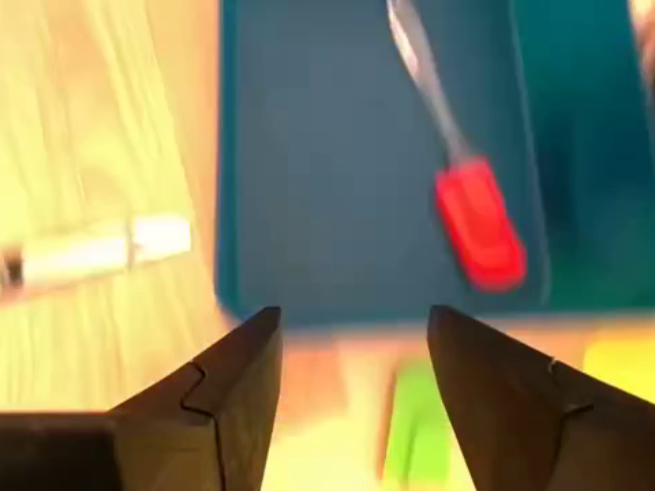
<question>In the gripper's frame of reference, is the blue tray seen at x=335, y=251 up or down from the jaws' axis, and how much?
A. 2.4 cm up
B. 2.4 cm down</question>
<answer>B</answer>
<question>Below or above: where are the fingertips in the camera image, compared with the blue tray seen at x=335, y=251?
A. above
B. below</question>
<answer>B</answer>
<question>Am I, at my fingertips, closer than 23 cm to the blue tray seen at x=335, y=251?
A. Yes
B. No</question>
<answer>A</answer>
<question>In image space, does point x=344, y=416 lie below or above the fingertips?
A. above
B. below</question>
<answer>B</answer>
